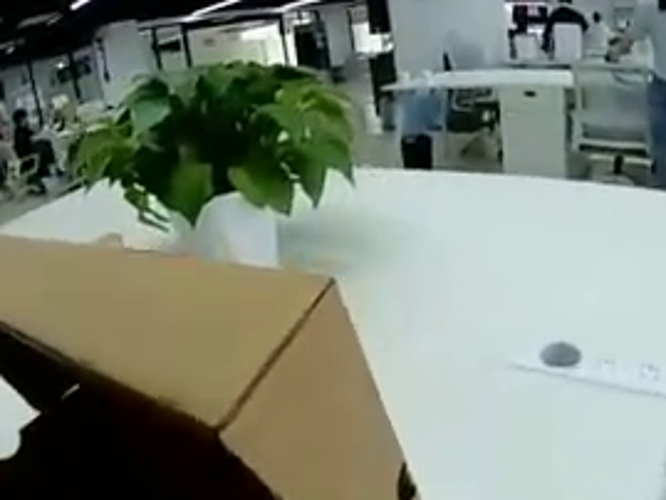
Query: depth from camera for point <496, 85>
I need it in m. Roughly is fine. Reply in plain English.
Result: The photo places point <496, 85> at a depth of 2.9 meters.
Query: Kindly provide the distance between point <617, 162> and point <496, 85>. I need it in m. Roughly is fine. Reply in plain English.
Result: From point <617, 162> to point <496, 85> it is 0.9 meters.
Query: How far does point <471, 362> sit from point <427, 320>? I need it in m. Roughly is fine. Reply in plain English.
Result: The distance separating point <427, 320> and point <471, 362> is roughly 0.1 meters.
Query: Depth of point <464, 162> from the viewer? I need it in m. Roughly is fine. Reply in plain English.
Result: Measured from the camera, point <464, 162> is 4.2 meters away.
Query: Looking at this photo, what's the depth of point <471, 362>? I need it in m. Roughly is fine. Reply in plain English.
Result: The distance between the lens and point <471, 362> is 0.5 meters.
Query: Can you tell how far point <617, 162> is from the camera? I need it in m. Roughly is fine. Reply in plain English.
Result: The camera sees point <617, 162> at a depth of 2.8 meters.
